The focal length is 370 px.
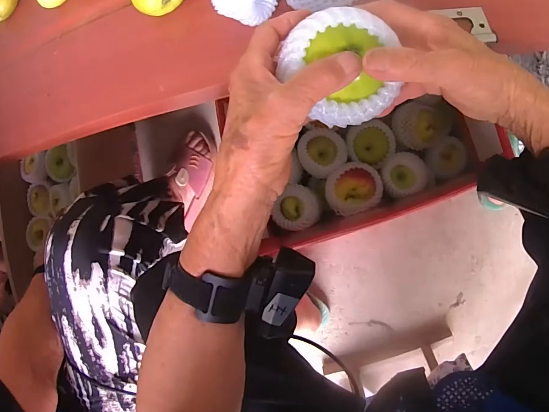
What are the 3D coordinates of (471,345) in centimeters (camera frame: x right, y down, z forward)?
(38.4, 30.5, 65.4)

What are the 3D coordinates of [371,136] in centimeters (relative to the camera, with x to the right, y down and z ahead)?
(16.3, -11.7, 60.8)

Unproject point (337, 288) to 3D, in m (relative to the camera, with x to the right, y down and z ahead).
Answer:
(0.122, 0.169, 0.737)

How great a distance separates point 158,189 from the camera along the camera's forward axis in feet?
1.70

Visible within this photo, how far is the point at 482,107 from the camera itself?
204 mm

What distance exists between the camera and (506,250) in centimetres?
66.8

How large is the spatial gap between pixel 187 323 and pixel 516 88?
0.27 meters

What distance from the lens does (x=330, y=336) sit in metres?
0.74

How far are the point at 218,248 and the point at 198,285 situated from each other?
30 millimetres

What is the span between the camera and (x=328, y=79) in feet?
0.67

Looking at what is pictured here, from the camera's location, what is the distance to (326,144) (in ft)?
1.99

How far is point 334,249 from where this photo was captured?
743mm

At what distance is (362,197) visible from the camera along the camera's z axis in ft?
1.95

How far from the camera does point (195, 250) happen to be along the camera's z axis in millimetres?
237

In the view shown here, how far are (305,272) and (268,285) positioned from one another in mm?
29
